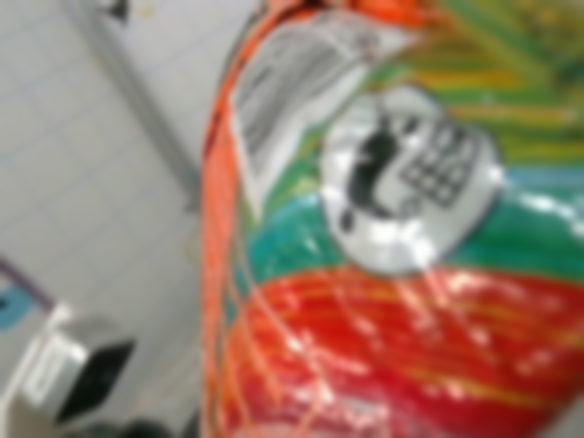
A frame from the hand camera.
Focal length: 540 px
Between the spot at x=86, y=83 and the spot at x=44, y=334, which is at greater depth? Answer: spot at x=86, y=83
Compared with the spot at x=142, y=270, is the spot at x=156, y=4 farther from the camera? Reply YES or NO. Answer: NO.
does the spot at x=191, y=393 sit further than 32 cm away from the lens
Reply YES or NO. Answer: YES.
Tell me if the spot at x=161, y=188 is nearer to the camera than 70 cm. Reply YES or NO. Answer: NO.
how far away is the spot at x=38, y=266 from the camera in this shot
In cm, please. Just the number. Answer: 79.5
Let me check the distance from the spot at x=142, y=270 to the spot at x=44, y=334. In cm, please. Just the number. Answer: 68.9
